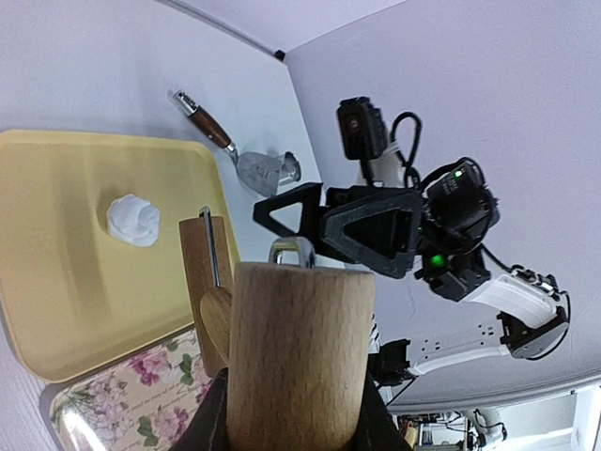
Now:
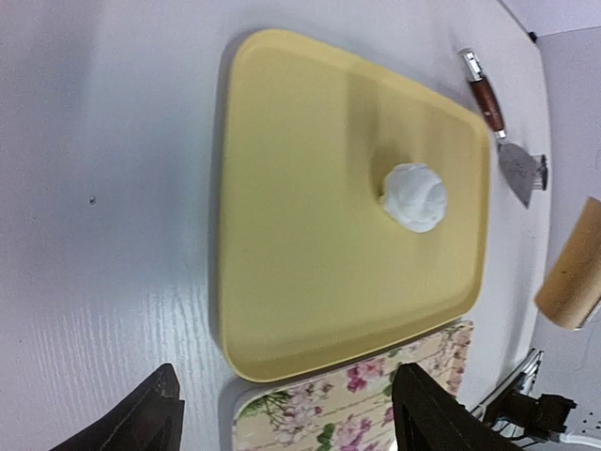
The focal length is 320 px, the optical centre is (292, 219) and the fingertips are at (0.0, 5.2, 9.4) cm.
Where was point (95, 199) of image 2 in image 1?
out of view
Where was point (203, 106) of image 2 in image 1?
out of view
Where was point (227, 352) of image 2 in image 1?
[26, 366]
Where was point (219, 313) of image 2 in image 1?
[11, 338]
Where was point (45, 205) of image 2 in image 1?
out of view
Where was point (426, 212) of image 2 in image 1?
[142, 229]
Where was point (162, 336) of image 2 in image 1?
out of view
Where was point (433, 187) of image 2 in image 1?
[143, 209]
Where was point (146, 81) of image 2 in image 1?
out of view
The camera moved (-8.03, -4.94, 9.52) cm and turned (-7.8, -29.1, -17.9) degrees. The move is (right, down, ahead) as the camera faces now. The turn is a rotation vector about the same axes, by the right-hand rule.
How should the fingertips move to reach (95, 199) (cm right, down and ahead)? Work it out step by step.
In image 1: out of view, so can't triangulate
Depth ≈ 14.3 cm
Right of the camera ≈ -10.1 cm
Down from the camera ≈ -1.0 cm
From the fingertips = (right, down, depth) - fingertips = (-10.1, -1.0, 14.3) - (0.0, 5.2, 9.4) = (-10.1, -6.2, 4.9) cm
Between the fingers? no
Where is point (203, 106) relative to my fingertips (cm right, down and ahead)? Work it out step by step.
In image 1: out of view, so can't triangulate
Depth ≈ 16.9 cm
Right of the camera ≈ -5.1 cm
Down from the camera ≈ -6.4 cm
From the fingertips = (right, down, depth) - fingertips = (-5.1, -6.4, 16.9) - (0.0, 5.2, 9.4) = (-5.1, -11.6, 7.5) cm
Between the fingers? no
